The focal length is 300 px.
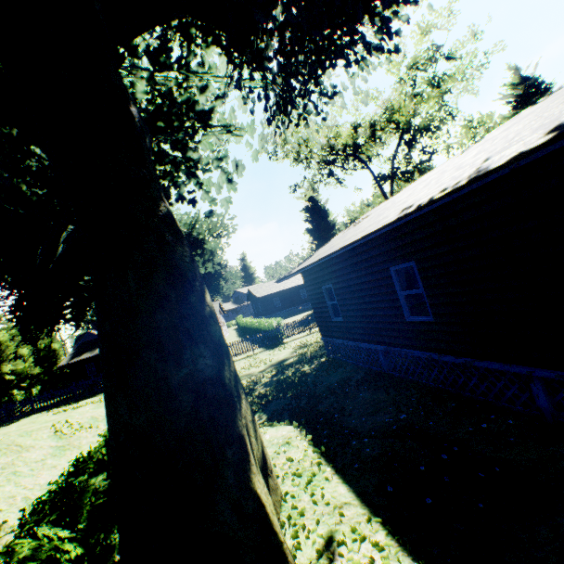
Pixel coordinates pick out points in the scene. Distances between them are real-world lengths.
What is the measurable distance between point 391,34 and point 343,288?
24.6 ft

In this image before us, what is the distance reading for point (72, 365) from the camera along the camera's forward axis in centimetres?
3914

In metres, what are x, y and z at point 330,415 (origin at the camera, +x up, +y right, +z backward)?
(-3.85, 1.40, -8.51)

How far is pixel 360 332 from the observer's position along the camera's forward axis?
1118 centimetres

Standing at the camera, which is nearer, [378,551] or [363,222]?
[378,551]

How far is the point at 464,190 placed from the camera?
445cm

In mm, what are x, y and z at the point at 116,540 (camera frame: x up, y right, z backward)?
(-4289, -2746, -4833)

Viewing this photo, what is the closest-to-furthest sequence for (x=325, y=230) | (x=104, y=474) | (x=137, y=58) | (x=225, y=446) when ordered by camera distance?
(x=225, y=446), (x=104, y=474), (x=137, y=58), (x=325, y=230)

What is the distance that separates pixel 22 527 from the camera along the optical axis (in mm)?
4057

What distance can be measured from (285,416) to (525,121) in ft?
31.5

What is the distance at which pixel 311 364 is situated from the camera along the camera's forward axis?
580 inches

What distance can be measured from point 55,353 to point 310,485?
201 feet

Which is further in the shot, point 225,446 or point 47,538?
point 47,538

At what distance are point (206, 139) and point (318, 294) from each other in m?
7.94

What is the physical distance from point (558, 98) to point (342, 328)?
9.10 m

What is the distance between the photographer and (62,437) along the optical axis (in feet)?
34.4

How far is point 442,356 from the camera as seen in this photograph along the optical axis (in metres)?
7.39

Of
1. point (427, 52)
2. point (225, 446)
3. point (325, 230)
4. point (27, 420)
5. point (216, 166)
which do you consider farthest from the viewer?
point (325, 230)

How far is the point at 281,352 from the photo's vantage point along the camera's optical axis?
1994cm

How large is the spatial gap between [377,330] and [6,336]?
4762 cm

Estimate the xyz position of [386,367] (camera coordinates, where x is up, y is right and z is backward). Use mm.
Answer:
(-2963, 3589, -10185)

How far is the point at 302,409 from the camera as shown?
9383 mm
